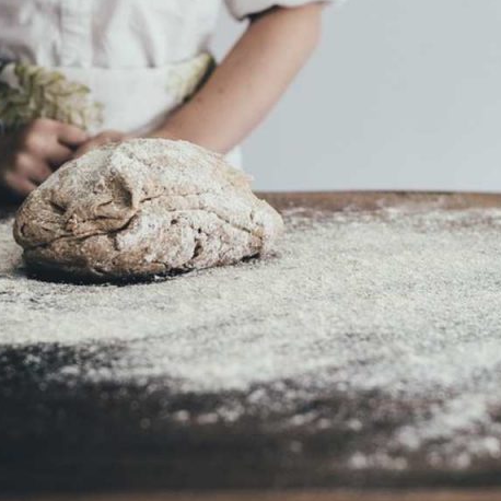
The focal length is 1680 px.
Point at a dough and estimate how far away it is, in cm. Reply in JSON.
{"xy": [142, 214], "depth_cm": 148.5}
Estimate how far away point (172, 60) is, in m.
2.00
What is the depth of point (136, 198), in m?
1.49
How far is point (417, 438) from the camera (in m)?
1.17
